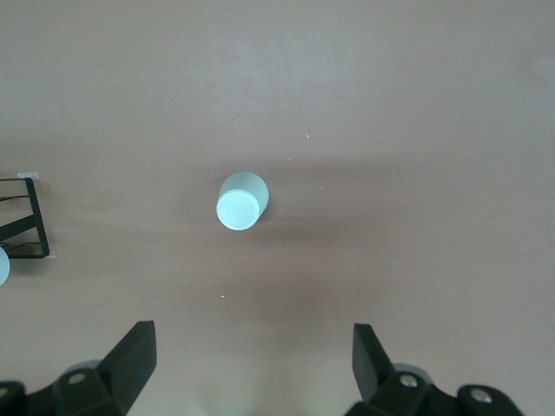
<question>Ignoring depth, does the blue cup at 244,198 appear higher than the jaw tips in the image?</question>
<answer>Yes.</answer>
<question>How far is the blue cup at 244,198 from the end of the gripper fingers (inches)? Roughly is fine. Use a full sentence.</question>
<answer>Distance from the claw tips to the blue cup at 244,198 is estimated at 11 inches.</answer>
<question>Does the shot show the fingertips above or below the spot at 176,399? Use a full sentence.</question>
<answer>In the shot, the fingertips are above the spot at 176,399.</answer>
